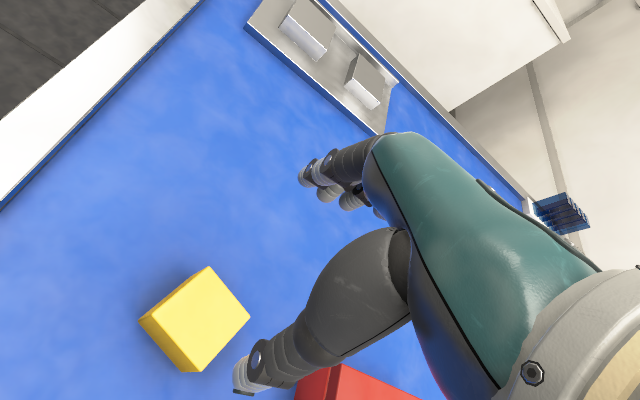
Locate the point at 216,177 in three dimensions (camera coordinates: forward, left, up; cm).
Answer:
(39.0, 11.7, 2.5)

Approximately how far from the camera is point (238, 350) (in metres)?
0.335

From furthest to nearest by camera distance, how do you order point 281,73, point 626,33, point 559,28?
point 626,33 → point 559,28 → point 281,73

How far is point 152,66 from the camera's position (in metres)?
0.391

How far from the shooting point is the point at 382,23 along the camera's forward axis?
1818mm

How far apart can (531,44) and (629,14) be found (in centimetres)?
65.4

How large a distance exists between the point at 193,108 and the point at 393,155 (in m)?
0.345

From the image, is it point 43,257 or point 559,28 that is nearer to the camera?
point 43,257

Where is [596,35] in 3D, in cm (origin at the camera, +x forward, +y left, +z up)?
(196.1, -157.4, 93.6)

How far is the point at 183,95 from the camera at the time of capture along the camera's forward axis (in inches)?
15.87

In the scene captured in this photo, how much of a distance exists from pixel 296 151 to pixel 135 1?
147.9 cm

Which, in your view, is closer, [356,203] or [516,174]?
[356,203]

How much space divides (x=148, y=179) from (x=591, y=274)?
353 mm

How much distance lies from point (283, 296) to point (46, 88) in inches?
11.74

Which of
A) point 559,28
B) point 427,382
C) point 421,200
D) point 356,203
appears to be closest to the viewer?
point 421,200

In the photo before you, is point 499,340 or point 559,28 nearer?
point 499,340

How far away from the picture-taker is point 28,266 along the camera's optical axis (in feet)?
0.854

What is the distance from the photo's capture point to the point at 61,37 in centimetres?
122.8

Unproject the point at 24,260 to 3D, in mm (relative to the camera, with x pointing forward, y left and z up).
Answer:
(260, 223, -46)

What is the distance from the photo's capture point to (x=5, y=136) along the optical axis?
269 millimetres

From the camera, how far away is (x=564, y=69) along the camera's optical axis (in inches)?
79.19

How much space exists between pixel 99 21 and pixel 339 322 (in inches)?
66.08

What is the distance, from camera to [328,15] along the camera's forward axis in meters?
0.620
